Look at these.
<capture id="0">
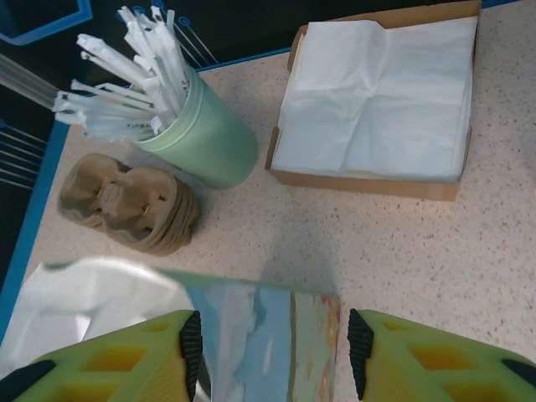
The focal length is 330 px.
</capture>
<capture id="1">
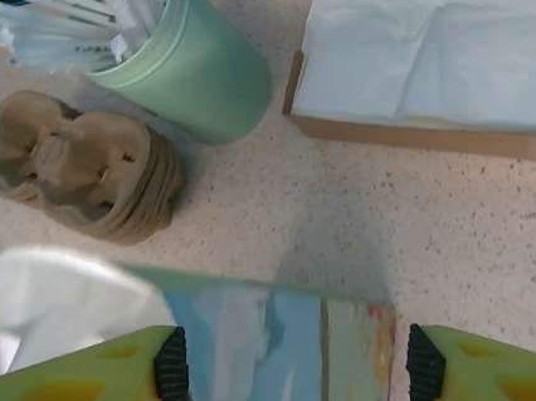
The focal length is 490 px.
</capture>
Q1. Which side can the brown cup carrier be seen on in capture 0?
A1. left

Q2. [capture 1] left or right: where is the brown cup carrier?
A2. left

